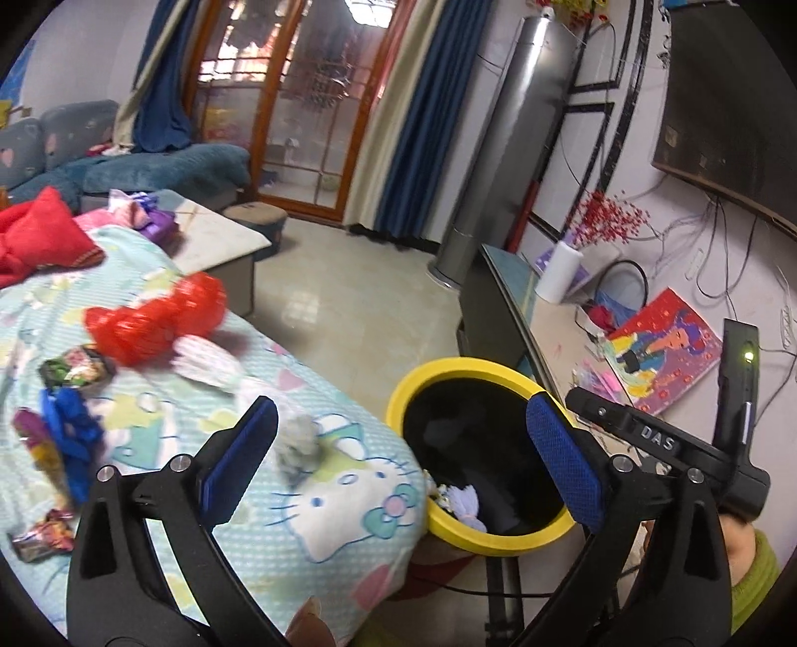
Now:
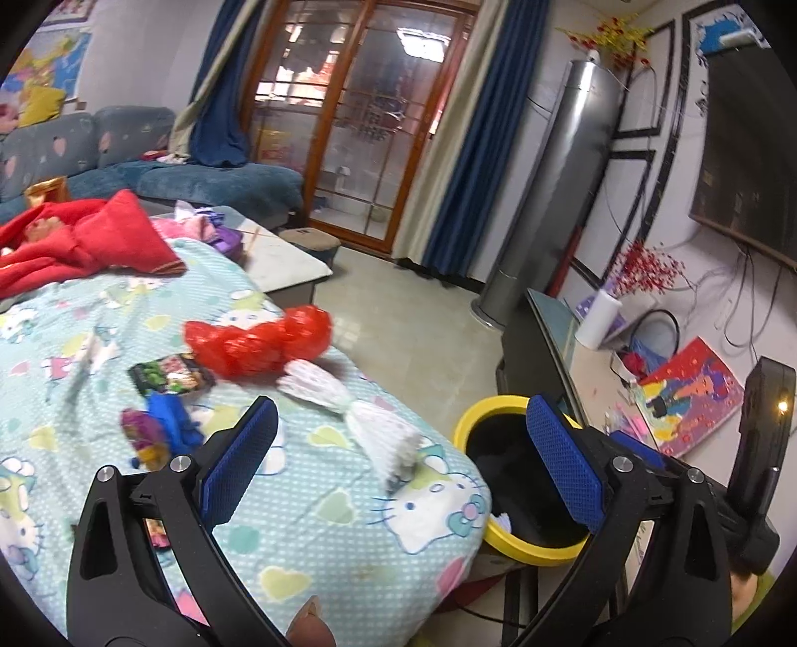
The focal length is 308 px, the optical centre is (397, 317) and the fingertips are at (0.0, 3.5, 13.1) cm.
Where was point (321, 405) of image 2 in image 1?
[213, 385]
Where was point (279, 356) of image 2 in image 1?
[171, 334]
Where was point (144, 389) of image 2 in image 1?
[51, 387]
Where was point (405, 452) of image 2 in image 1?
[295, 439]
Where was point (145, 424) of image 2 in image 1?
[27, 422]
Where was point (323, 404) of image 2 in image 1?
[214, 385]
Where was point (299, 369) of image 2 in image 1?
[186, 346]
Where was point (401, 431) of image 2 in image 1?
[284, 414]
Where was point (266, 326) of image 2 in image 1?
[156, 302]
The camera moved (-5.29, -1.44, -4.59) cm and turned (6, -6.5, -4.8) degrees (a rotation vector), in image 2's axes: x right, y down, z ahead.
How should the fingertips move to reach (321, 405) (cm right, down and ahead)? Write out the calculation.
In image 1: (213, 385)
Lens distortion: too large to triangulate
Estimated depth ≈ 24.5 cm
Right of the camera ≈ -6.4 cm
Down from the camera ≈ 7.4 cm
From the fingertips = (right, down, depth) − fingertips = (-6.4, 7.4, 24.5) − (0.0, 3.5, 13.1) = (-6.4, 3.9, 11.4) cm
Between the fingers? no
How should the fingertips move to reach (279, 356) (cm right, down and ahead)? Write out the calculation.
In image 1: (171, 334)
Lens distortion: too large to triangulate
Estimated depth ≈ 25.2 cm
Right of the camera ≈ -10.3 cm
Down from the camera ≈ 3.4 cm
From the fingertips = (right, down, depth) − fingertips = (-10.3, 3.4, 25.2) − (0.0, 3.5, 13.1) = (-10.3, -0.1, 12.1) cm
Between the fingers? no
